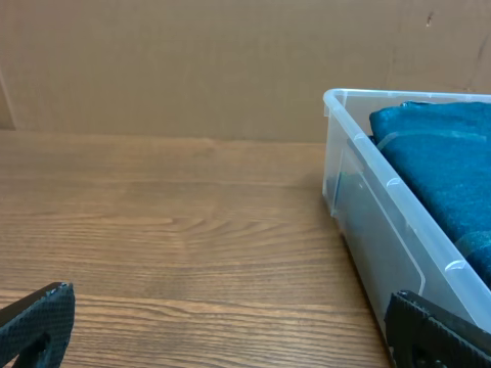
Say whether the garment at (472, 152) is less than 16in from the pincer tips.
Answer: yes
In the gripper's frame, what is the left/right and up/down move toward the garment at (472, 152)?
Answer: right: 8.2in, down: 1.1in
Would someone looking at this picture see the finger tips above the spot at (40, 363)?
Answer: yes
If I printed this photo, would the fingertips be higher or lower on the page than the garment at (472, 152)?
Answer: lower
